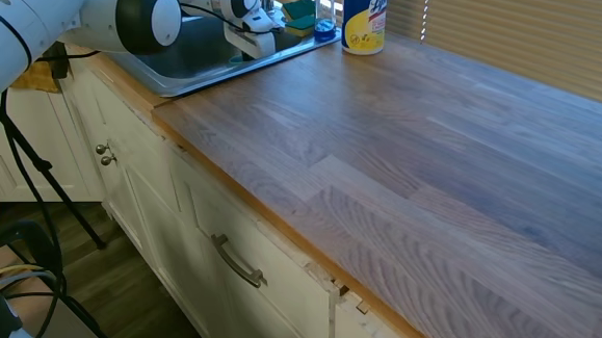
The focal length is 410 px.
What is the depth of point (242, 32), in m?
1.030
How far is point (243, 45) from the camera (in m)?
1.069
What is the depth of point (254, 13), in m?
0.999
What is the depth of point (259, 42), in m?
0.987
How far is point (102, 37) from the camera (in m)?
0.518
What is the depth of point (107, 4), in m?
0.498
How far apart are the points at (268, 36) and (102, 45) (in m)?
0.500
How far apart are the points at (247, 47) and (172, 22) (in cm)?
51.8
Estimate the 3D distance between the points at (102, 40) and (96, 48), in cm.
3.2
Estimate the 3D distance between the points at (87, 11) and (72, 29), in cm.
3.8
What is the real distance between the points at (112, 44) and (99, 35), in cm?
1.8
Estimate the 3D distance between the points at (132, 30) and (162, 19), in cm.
3.9
